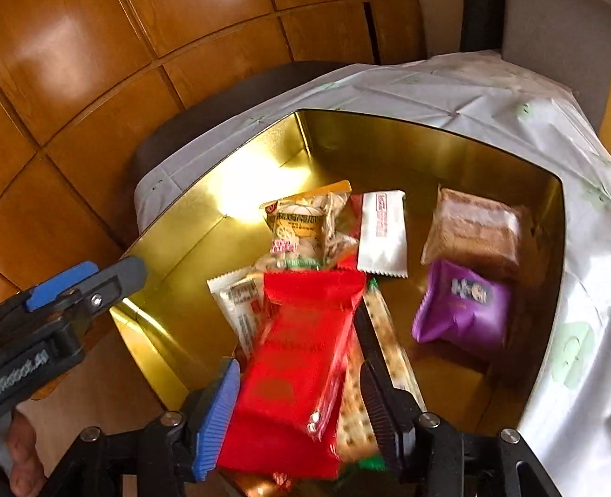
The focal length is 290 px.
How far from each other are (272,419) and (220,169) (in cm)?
22.5

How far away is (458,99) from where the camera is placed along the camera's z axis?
0.341 meters

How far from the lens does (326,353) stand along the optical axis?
119 mm

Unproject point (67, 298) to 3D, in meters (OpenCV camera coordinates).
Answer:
(-0.097, 0.016, 0.086)

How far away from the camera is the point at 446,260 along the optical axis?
0.519 feet

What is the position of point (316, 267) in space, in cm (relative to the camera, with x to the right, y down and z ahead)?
(0.7, 1.2, 18.8)

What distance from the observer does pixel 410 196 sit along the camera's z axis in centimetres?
23.5

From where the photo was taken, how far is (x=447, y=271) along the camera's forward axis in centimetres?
14.6

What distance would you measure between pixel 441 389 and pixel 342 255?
4.11 inches

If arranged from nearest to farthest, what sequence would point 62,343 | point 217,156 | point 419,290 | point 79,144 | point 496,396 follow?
point 62,343
point 496,396
point 419,290
point 217,156
point 79,144

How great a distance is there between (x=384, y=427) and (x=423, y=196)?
0.665 feet

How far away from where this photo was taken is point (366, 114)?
25.4 cm

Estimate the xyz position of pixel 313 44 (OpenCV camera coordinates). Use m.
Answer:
(0.030, -0.707, 0.799)

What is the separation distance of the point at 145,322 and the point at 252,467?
0.178 m

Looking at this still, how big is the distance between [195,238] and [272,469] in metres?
0.219

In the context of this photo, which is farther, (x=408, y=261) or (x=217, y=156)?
(x=217, y=156)

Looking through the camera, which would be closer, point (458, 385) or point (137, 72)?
point (458, 385)

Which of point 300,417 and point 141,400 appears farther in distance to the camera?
point 141,400

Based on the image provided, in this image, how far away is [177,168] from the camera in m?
0.401

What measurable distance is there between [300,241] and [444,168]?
0.491 ft

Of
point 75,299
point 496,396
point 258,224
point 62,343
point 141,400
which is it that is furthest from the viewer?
point 141,400

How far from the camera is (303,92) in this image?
47.9 centimetres

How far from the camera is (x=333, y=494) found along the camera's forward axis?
0.109 metres
